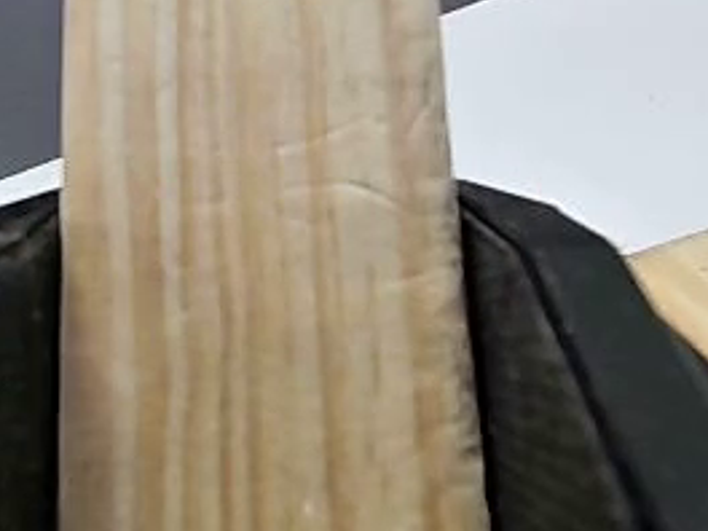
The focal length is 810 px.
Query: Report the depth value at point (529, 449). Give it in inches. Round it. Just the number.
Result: 3
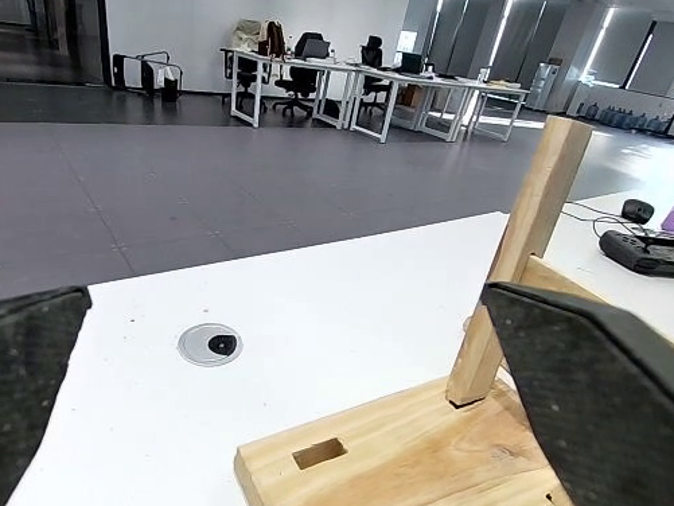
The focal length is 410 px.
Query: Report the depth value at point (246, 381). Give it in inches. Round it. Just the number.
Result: 13
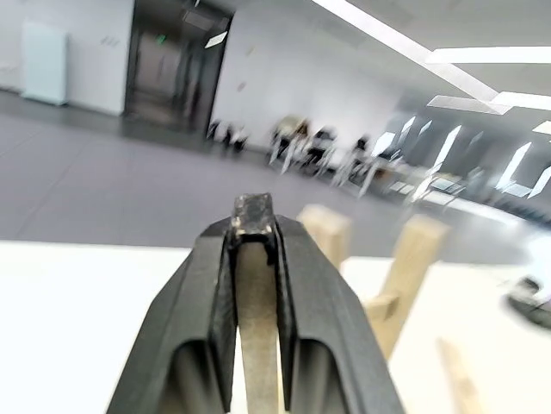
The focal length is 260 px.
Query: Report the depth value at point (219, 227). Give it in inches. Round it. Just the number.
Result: 3
